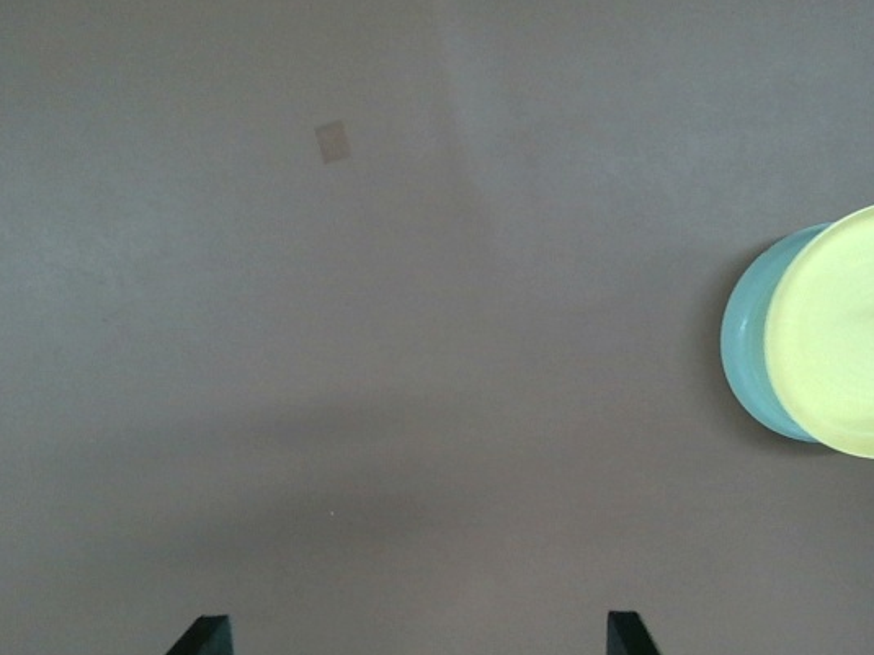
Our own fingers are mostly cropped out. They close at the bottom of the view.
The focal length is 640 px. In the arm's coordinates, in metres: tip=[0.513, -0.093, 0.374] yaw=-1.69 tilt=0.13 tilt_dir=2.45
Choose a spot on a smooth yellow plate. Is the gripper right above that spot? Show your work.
Smooth yellow plate: pixel (873, 320)
Where the gripper would land: (480, 372)
Gap right in the picture ~ 0.290 m
Gap up in the picture ~ 0.044 m
Picture right, in the arm's axes = (cos(yaw), sin(yaw)) = (cos(-1.69), sin(-1.69)) = (-0.119, -0.993)
Picture up, in the arm's axes = (-sin(yaw), cos(yaw)) = (0.993, -0.119)
Move = gap right * picture right + gap up * picture up = 0.290 * (-0.119, -0.993) + 0.044 * (0.993, -0.119) = (0.009, -0.293) m
Target = tip + move = (0.513, -0.093) + (0.009, -0.293) = (0.522, -0.386) m
Length of the move = sqrt(0.009**2 + (-0.293)**2) = 0.293 m
Lined up (within 0.02 m)? 0.293 >= 0.02, so no
